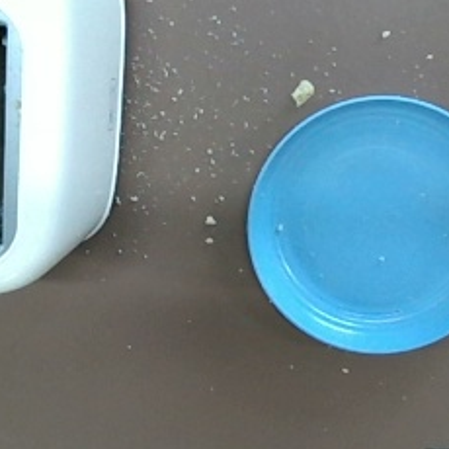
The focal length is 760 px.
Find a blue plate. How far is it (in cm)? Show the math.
Location: (381, 209)
Endpoints: (380, 96), (380, 352)
Size in pixels = 352 - 96 = 256 px
Physical size ≈ 19.7 cm
Depth = focal length * physical size / size in pixels = 760 * 19.7 / 256 = 58.5 cm
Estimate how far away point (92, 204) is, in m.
0.524
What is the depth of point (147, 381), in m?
0.622
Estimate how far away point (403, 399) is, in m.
0.616
